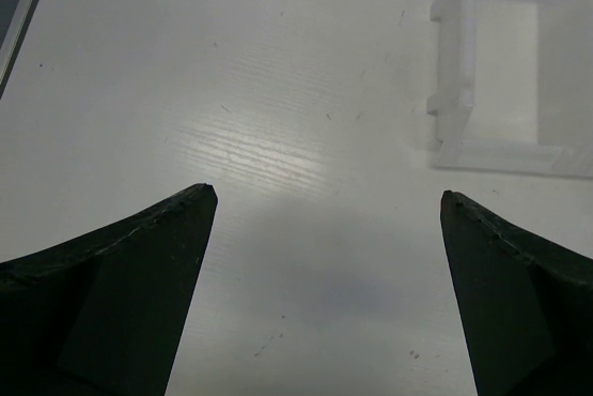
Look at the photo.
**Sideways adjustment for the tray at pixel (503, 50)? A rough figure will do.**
16cm to the right

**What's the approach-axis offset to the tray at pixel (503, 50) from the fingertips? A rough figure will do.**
24cm

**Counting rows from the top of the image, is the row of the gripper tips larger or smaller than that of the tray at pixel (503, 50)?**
larger

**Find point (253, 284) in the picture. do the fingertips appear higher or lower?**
higher

